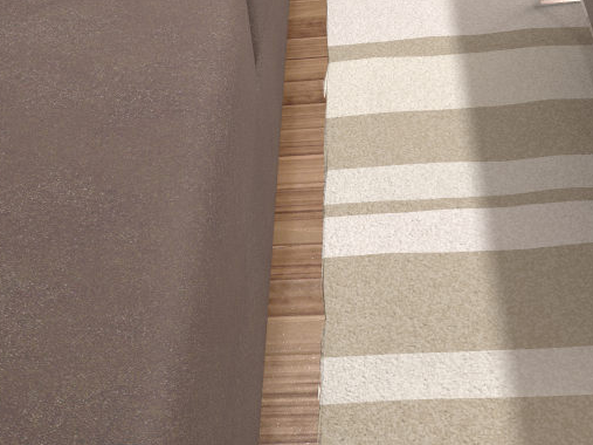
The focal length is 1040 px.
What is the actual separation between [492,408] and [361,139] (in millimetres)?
693

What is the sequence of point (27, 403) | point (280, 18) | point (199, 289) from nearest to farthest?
point (27, 403), point (199, 289), point (280, 18)

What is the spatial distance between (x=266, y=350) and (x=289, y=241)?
0.84 ft

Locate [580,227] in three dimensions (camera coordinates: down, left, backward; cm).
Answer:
(1, -48, -179)

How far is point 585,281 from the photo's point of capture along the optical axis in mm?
1701

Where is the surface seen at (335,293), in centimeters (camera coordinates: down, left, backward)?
(12, -6, -173)

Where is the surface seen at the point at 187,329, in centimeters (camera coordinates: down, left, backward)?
(10, 10, -97)

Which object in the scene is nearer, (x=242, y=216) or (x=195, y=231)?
(x=195, y=231)

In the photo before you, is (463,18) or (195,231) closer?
(195,231)

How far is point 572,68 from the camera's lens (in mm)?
2148

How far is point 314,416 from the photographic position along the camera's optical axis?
155 centimetres

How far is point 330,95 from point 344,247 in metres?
0.47

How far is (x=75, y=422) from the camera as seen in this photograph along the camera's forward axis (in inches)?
34.4

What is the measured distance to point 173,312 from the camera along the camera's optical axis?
3.20 feet

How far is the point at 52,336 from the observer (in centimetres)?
94

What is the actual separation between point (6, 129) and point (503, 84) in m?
1.23

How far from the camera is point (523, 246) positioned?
70.0 inches

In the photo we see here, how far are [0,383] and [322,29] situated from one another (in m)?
1.61

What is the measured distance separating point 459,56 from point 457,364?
33.7 inches

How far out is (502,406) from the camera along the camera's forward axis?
5.00 feet

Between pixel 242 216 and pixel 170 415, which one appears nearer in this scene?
pixel 170 415

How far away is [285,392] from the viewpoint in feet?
5.21

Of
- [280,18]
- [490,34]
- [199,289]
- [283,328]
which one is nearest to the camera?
[199,289]
